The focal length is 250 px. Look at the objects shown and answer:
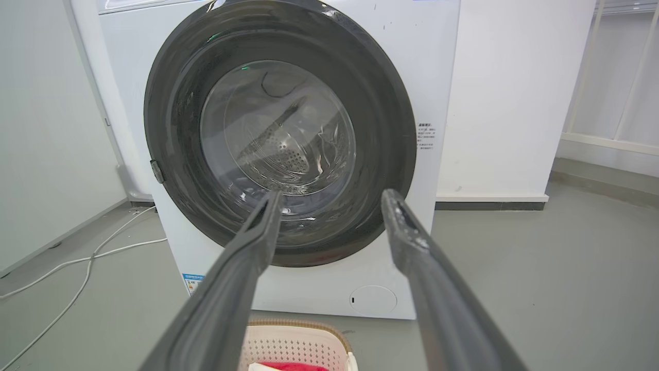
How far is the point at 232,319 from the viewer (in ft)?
0.221

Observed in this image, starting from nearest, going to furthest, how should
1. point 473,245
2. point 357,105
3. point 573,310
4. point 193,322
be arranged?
point 193,322
point 357,105
point 573,310
point 473,245

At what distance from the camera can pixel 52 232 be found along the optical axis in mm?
1003

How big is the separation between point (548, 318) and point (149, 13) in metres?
1.148

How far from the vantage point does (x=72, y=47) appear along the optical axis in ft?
3.352

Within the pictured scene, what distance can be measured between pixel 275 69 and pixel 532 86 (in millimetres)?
993

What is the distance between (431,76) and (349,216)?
0.942 ft

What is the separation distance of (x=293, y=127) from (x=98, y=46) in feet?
3.827

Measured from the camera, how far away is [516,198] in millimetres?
1101

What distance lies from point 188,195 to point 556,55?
1250 millimetres

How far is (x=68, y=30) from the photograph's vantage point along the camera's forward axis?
0.996 meters

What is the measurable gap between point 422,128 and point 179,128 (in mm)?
451

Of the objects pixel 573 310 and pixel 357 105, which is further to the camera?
pixel 573 310

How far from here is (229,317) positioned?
0.066m

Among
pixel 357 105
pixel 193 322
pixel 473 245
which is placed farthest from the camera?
pixel 473 245

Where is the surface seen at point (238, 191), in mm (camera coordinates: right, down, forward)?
(-195, 21, 556)

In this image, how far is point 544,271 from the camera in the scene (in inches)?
31.82

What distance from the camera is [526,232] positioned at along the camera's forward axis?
1.005 m

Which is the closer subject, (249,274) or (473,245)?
(249,274)

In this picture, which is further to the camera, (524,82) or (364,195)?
(524,82)

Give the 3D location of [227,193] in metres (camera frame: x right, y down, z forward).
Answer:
(-0.216, 0.024, 0.547)

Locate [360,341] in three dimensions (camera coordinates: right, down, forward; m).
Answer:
(0.085, 0.408, 0.639)

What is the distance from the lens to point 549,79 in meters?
0.896
